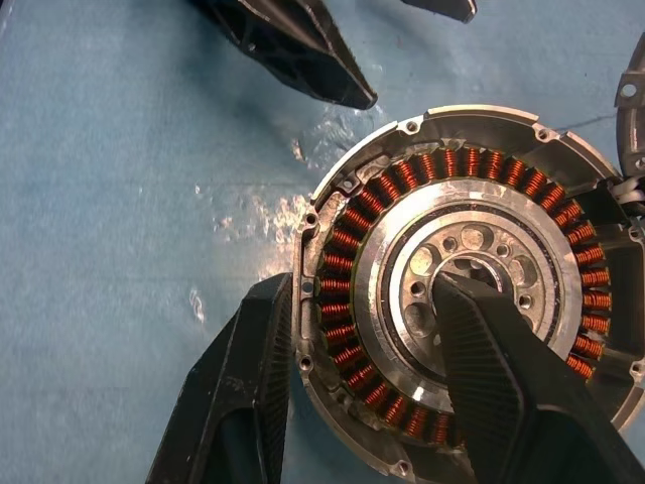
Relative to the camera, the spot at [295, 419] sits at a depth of 13 centimeters.
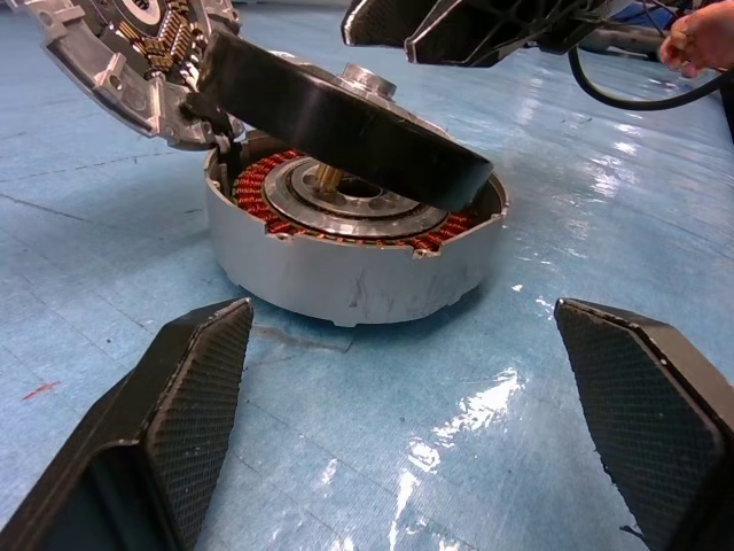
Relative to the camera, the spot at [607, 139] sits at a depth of 34 centimeters.
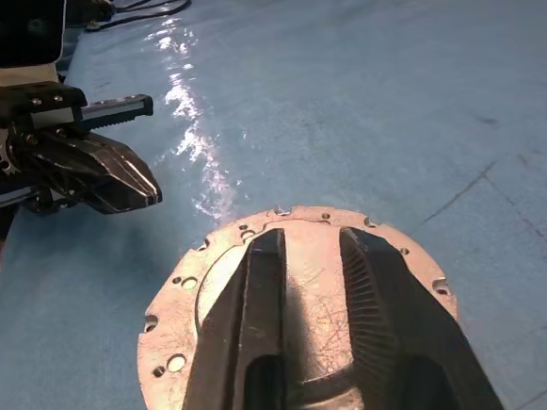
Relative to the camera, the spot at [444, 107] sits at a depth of 25 centimeters.
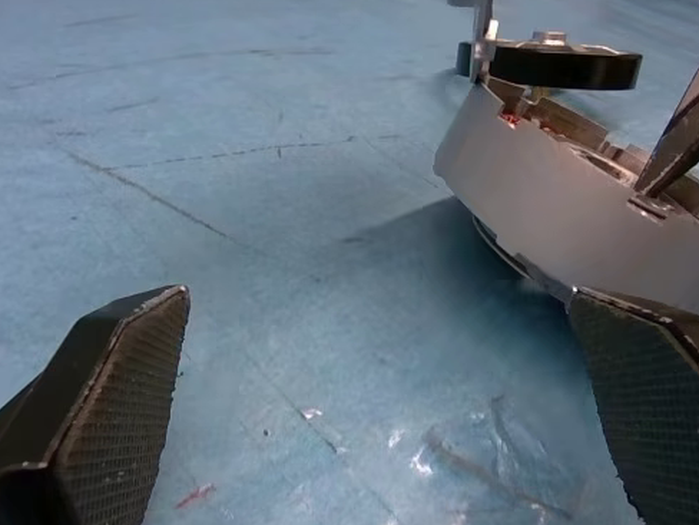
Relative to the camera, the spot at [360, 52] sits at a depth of 29 centimeters.
